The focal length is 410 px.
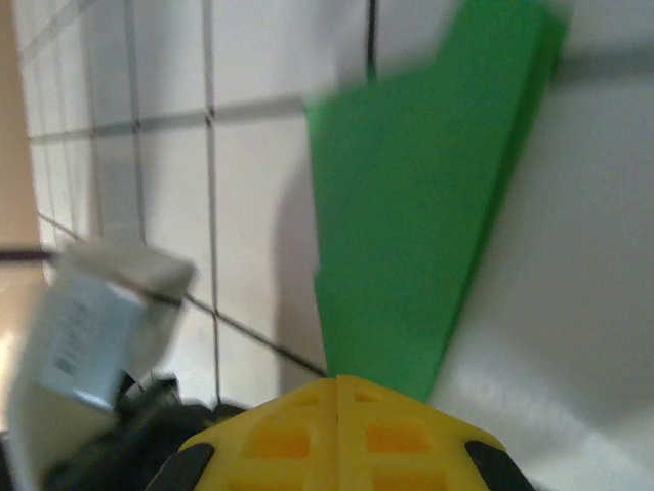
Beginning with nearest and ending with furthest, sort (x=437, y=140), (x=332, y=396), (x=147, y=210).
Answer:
(x=332, y=396)
(x=437, y=140)
(x=147, y=210)

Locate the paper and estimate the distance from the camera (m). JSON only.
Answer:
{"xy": [419, 226], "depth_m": 0.116}

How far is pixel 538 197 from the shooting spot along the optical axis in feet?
0.30

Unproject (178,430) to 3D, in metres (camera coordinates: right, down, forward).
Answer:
(-0.052, 0.065, 0.141)

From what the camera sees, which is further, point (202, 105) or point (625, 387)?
point (202, 105)

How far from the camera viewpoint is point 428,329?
0.384 ft

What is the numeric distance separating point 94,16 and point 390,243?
0.31 meters

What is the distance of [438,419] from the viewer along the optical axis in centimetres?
6.9

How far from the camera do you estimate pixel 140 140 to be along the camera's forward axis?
0.854 ft

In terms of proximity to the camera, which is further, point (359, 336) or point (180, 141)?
point (180, 141)

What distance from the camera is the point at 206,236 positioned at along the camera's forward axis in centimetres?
21.1

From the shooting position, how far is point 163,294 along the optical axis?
0.13 m

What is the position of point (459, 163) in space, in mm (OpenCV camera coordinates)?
(34, -21, 105)

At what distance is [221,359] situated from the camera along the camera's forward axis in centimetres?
21.5

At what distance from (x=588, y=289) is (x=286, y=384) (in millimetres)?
125

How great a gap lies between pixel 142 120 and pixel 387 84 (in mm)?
194

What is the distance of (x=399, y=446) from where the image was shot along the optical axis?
0.07m

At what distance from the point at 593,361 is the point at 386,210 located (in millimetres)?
65
